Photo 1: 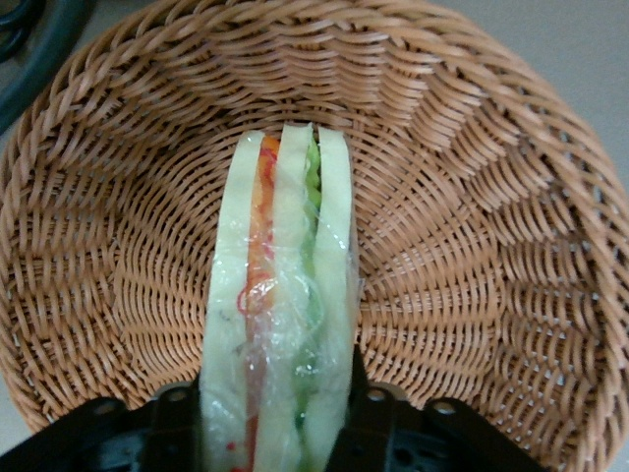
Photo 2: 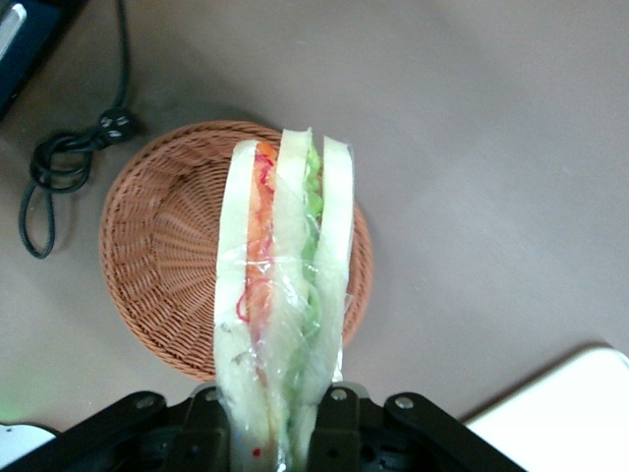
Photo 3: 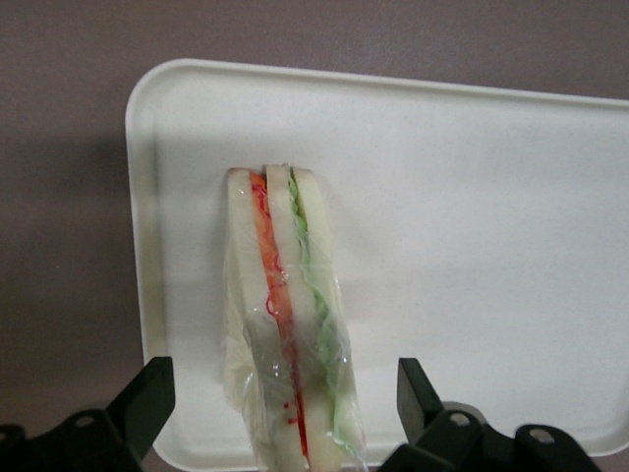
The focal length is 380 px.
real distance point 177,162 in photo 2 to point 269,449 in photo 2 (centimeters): 34.5
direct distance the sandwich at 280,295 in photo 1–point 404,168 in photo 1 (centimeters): 9.4
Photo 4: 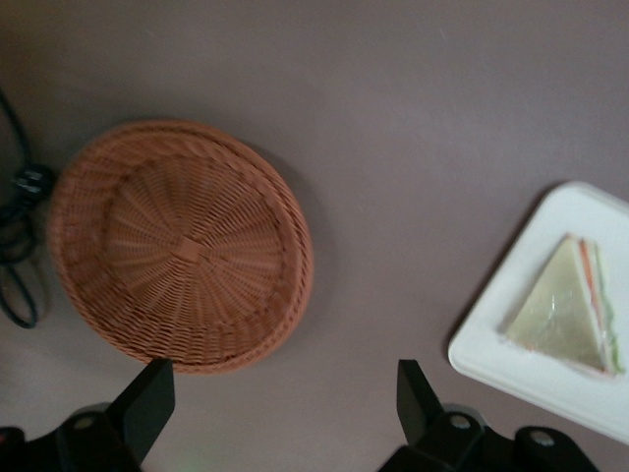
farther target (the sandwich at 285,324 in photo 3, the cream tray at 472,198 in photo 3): cream tray
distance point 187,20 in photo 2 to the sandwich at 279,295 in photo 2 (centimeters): 38.1
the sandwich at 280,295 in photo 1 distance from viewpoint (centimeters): 12.5
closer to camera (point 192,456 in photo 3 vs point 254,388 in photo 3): point 254,388 in photo 3
